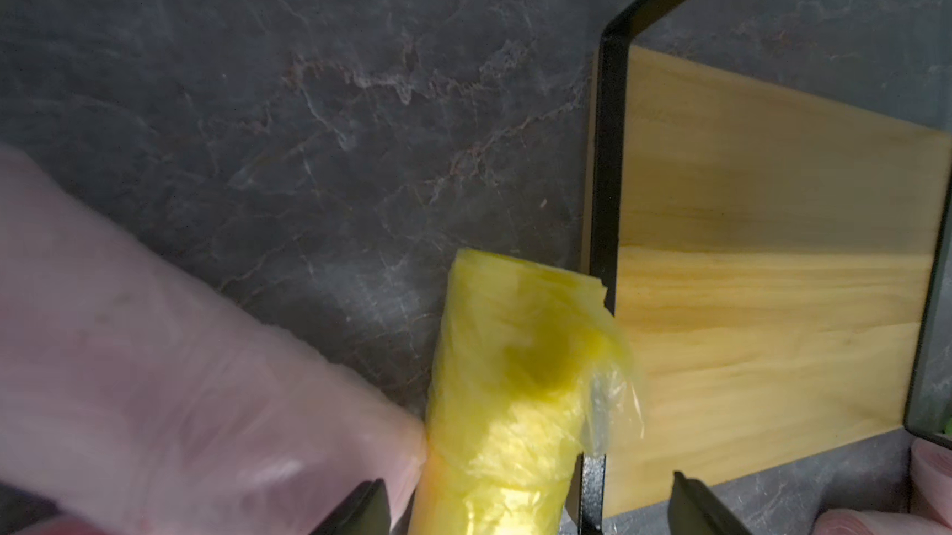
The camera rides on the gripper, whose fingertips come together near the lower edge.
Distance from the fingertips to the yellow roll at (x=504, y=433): 2 cm.
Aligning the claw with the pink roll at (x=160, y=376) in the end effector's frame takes 8 cm left and 4 cm up.
